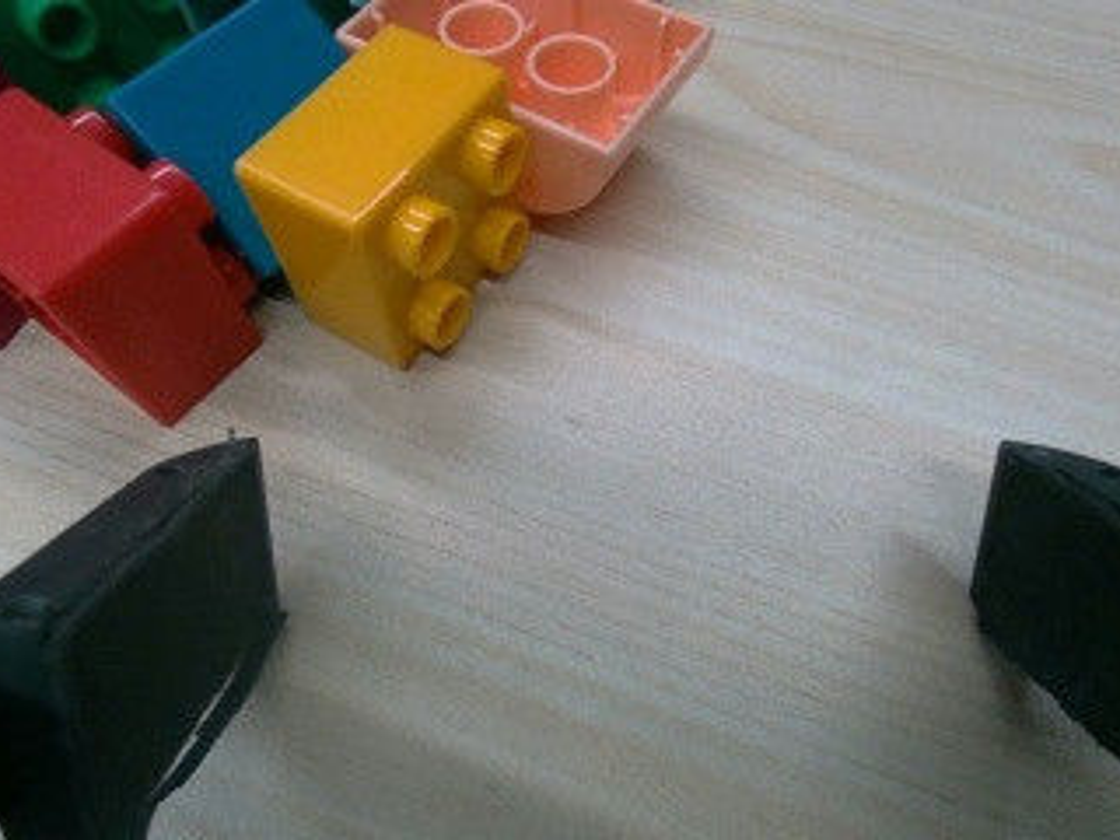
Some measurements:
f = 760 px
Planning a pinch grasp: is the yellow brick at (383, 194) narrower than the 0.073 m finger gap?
yes
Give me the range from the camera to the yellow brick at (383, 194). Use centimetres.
Its depth is about 8.8 cm.
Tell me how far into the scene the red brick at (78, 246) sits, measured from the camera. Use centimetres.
It's 8.5 cm away.
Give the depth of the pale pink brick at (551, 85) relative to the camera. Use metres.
Somewhere near 0.108 m.
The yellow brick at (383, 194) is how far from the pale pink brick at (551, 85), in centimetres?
Approximately 3.6 cm.
